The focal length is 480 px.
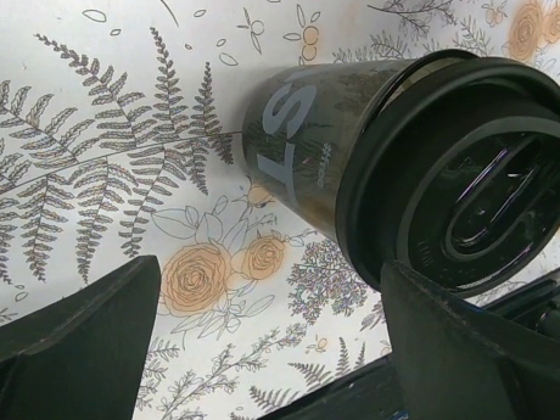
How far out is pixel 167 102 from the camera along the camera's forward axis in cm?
20.6

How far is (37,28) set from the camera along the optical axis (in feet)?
0.554

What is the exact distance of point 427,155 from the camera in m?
0.138

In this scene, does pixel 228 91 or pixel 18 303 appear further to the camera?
pixel 228 91

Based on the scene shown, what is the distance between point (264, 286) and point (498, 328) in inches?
7.53

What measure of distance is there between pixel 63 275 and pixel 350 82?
0.143 m

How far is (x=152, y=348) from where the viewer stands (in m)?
0.241

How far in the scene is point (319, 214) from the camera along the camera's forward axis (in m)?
0.171

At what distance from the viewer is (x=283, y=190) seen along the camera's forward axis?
0.649 feet

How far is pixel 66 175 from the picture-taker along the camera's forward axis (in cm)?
19.1

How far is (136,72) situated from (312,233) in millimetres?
136

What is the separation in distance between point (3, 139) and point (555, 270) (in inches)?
21.15

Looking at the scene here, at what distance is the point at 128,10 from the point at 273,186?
0.299 ft

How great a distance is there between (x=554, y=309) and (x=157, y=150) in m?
0.476

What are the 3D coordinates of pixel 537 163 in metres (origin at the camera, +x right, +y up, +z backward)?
(0.086, 0.015, -0.160)

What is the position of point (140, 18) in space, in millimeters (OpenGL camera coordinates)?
(-55, 76, -188)

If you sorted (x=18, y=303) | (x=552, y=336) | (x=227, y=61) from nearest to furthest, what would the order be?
(x=18, y=303) → (x=227, y=61) → (x=552, y=336)

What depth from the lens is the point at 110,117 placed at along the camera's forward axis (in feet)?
0.635

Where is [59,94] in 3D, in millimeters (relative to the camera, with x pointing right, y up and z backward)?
(-84, 44, -180)

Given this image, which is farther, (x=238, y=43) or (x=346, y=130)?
(x=238, y=43)

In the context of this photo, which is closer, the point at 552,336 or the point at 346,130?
the point at 346,130

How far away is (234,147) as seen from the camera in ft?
0.763

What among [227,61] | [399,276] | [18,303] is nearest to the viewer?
[399,276]
